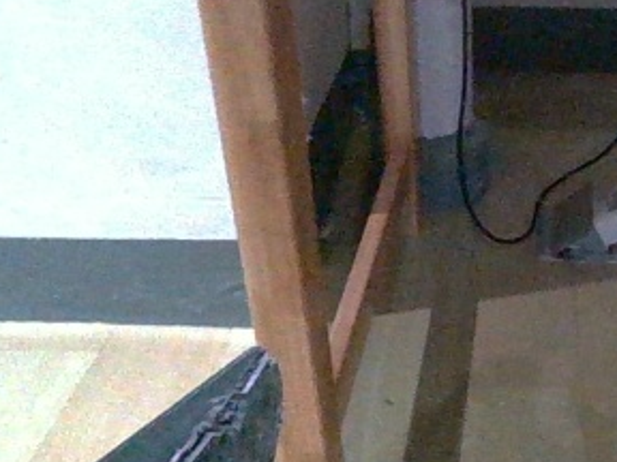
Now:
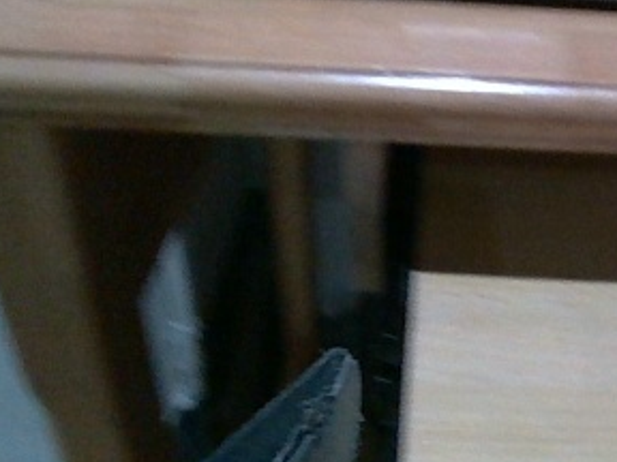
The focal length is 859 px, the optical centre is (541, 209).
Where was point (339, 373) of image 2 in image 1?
on the gripper
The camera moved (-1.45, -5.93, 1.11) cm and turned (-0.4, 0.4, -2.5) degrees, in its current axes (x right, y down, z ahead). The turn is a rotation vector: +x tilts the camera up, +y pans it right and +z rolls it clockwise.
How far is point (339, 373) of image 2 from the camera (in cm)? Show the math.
Match in image 1: it moves with the camera, so can't triangulate
Depth ≈ 9.5 cm
